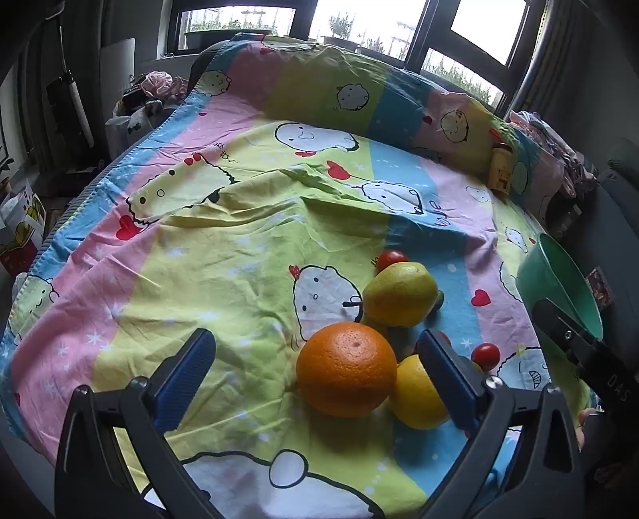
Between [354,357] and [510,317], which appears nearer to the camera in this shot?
[354,357]

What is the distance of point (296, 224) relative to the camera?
217mm

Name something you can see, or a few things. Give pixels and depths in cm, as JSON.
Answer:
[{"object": "orange", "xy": [346, 369], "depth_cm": 11.9}, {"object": "sheet", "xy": [223, 247], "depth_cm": 21.3}, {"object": "lemon", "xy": [417, 395], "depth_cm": 12.3}]

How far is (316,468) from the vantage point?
0.10 metres

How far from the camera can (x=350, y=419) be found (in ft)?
0.47

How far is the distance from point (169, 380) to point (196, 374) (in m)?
0.02

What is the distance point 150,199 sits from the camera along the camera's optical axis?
8.80 inches

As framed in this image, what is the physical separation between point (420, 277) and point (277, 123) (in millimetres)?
403

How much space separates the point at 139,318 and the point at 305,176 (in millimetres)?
241

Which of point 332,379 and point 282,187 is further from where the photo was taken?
point 282,187

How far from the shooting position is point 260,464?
0.09 metres

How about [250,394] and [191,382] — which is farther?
[250,394]

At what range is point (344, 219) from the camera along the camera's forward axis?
25.1cm

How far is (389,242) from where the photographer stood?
256mm

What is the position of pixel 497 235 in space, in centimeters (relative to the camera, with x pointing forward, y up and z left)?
(30.9, 4.1, -27.6)

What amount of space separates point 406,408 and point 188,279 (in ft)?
0.63

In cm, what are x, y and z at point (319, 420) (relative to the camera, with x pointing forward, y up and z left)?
(13.7, -10.5, 0.0)

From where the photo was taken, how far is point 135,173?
242mm
